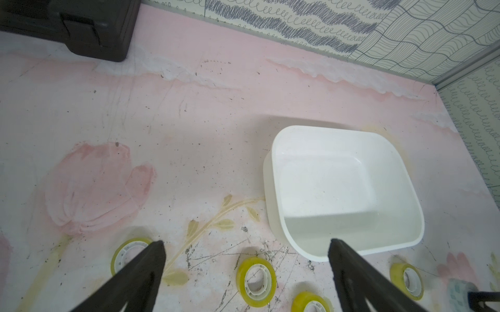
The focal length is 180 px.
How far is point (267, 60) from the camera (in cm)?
38.7
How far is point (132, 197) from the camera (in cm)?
22.2
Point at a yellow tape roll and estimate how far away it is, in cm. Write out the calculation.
Location: (257, 298)
Endpoints: (236, 282), (276, 282)
Size in pixels = 276 - 236 = 40 px
Physical size: about 5.1 cm
Depth = focal length * physical size / size in pixels = 180 * 5.1 / 40 = 22.9 cm
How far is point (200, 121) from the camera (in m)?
0.287
